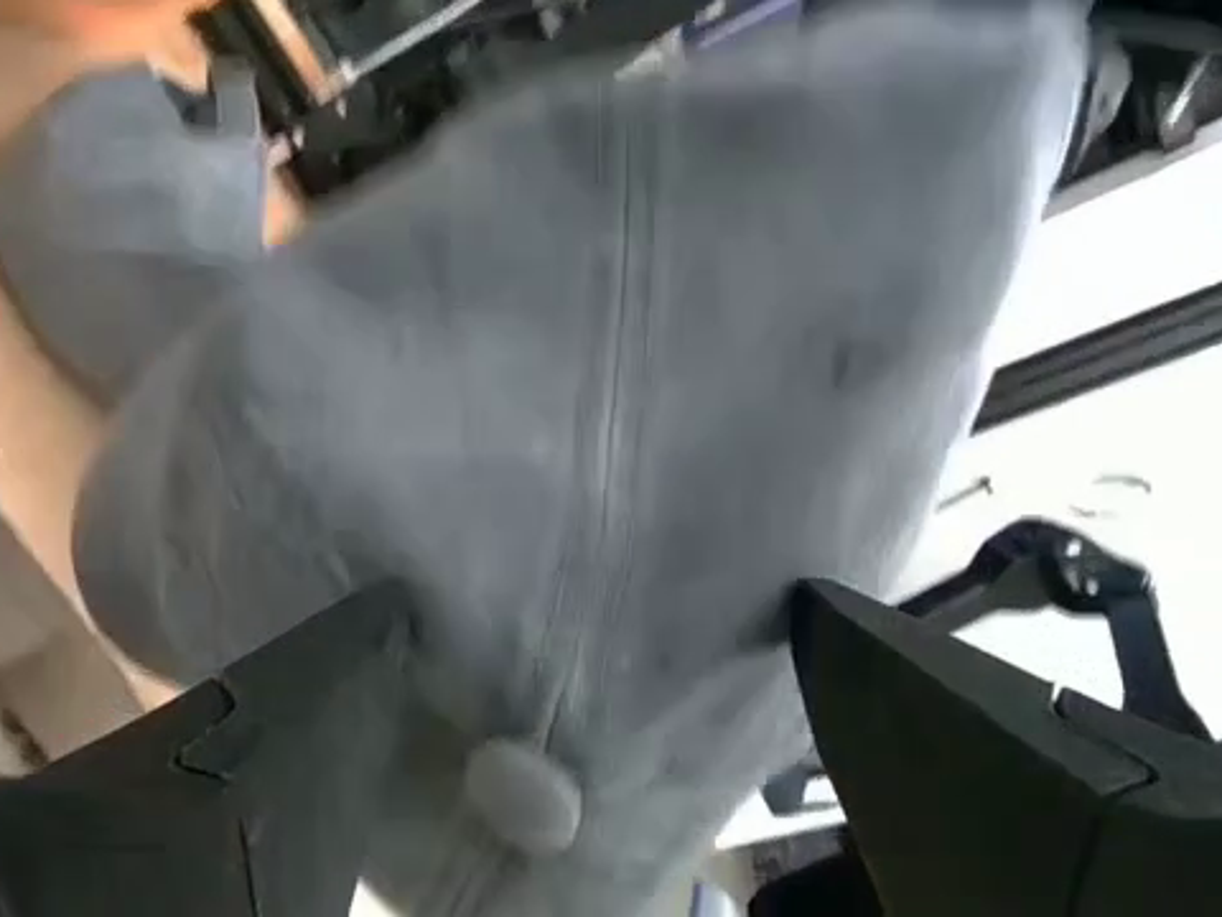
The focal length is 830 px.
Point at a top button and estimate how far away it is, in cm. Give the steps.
Location: (518, 790)
Endpoints: (467, 760), (575, 832)
Size in pixels = sqrt((575 - 467)^2 + (832 - 760)^2) = 130 px
True size ≈ 1.7 cm
Distance = focal length * true size / size in pixels = 830 * 1.7 / 130 = 10.9 cm
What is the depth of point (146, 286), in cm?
29.6
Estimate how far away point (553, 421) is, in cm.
10.8
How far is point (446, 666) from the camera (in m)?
0.108
